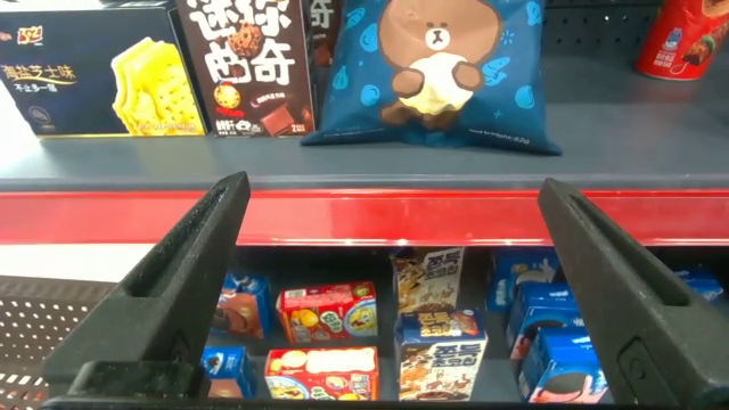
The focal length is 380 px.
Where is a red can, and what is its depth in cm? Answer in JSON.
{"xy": [689, 29], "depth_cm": 38.4}
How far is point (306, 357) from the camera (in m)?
0.527
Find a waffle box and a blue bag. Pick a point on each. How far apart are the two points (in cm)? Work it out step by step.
Waffle box: at (95, 74), depth ≈ 31.1 cm
Blue bag: at (436, 84), depth ≈ 26.5 cm
Difference in the image plane ≈ 27.9 cm
Depth difference = 31.1 − 26.5 = 4.6 cm
Distance = √(difference in the image plane² + depth difference²) = √(27.9² + 4.6²) = 28.3 cm
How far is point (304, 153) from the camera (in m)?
0.313
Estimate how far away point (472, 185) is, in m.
0.275
